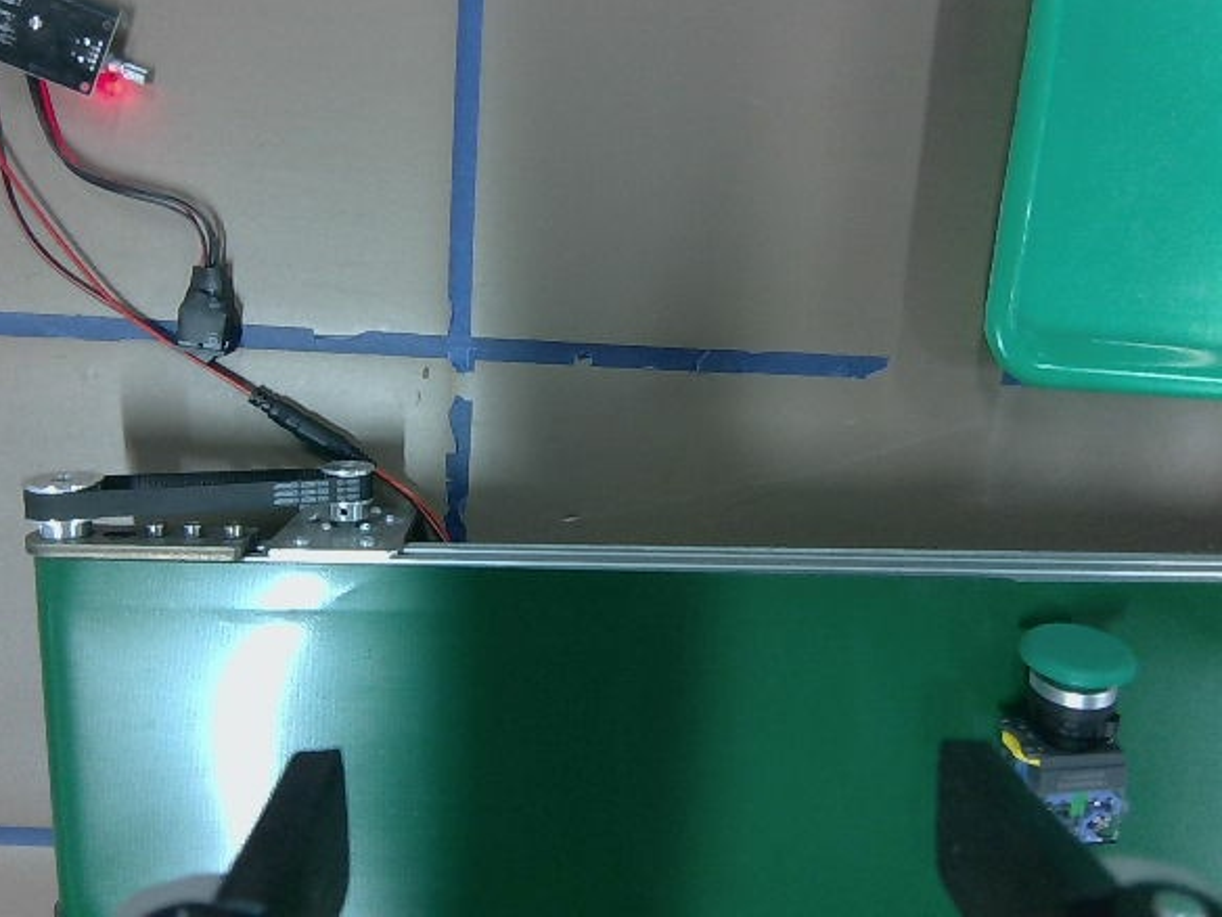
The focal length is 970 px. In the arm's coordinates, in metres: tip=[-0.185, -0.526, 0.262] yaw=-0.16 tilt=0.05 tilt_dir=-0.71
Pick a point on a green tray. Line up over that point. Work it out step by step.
Green tray: pixel (1107, 252)
Going straight down, the gripper lands at: (566, 465)
Offset right in the picture: about 0.234 m
Offset up in the picture: about 0.088 m
Picture right, in the arm's axes = (cos(yaw), sin(yaw)) = (cos(-0.16), sin(-0.16)) = (0.987, -0.159)
Picture up, in the arm's axes = (-sin(yaw), cos(yaw)) = (0.159, 0.987)
Move = offset right * picture right + offset up * picture up = 0.234 * (0.987, -0.159) + 0.088 * (0.159, 0.987) = (0.245, 0.050) m
Goal = tip + move = (-0.185, -0.526) + (0.245, 0.050) = (0.060, -0.476) m
Distance to move = sqrt(0.245^2 + 0.050^2) = 0.250 m
Already lined up (within 0.02 m)? 0.250 >= 0.02, so no
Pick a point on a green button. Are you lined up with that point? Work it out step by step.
Green button: pixel (1076, 656)
Going straight down, the gripper lands at: (566, 465)
Offset right in the picture: about 0.184 m
Offset up in the picture: about -0.061 m
Picture right, in the arm's axes = (cos(yaw), sin(yaw)) = (cos(-0.16), sin(-0.16)) = (0.987, -0.159)
Picture up, in the arm's axes = (-sin(yaw), cos(yaw)) = (0.159, 0.987)
Move = offset right * picture right + offset up * picture up = 0.184 * (0.987, -0.159) + (-0.061) * (0.159, 0.987) = (0.172, -0.089) m
Goal = tip + move = (-0.185, -0.526) + (0.172, -0.089) = (-0.013, -0.615) m
Distance to move = sqrt(0.172^2 + (-0.089)^2) = 0.194 m
Lined up (within 0.02 m)? 0.194 >= 0.02, so no
